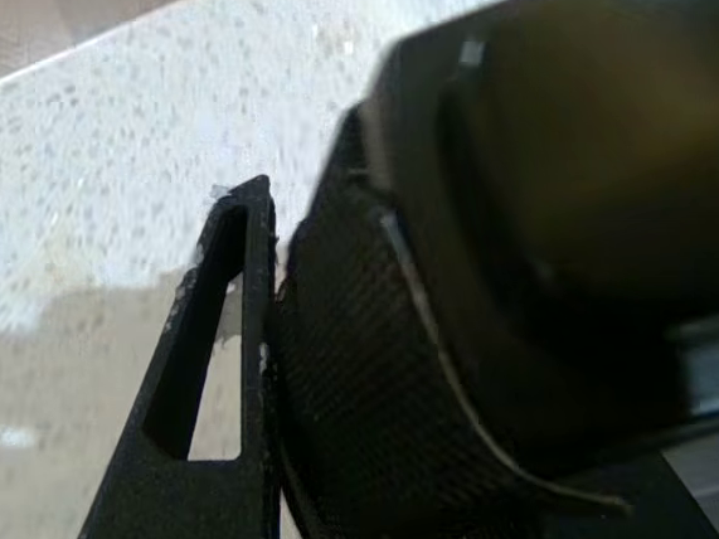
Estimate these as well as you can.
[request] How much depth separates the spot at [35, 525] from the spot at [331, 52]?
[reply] 51 mm
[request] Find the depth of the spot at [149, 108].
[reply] 258 mm
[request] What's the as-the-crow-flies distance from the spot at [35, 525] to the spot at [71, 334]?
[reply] 53 mm
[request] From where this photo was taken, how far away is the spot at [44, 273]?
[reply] 237 mm
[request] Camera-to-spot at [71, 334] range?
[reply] 231 mm
